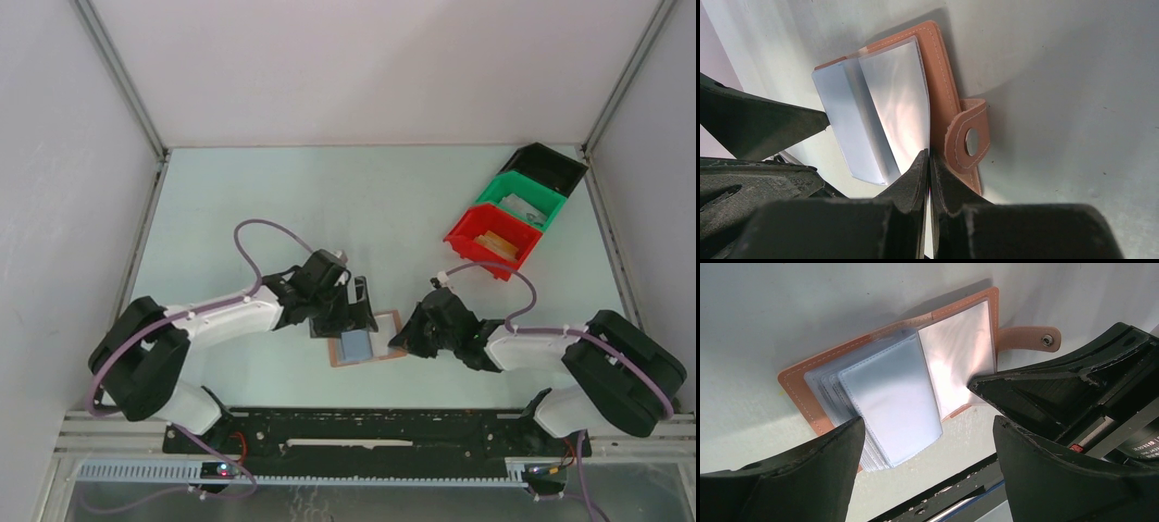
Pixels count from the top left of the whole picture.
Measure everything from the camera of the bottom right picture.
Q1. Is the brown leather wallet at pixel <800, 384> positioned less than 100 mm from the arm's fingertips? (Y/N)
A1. Y.

